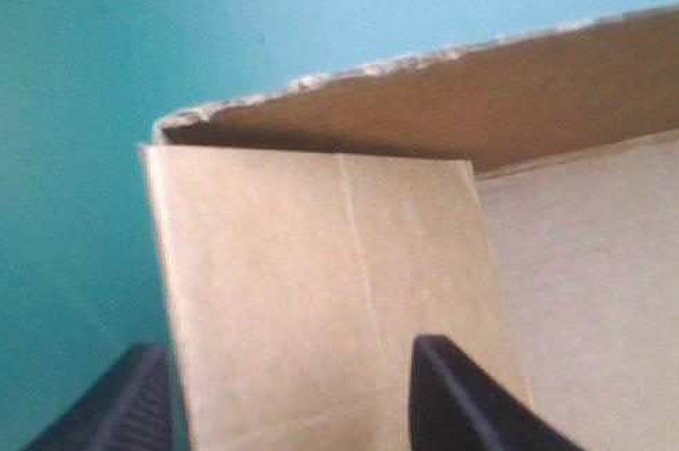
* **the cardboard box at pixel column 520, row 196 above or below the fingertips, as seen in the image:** Above.
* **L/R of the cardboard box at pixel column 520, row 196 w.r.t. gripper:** Right.
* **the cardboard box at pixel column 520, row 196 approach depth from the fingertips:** 10.2 cm.
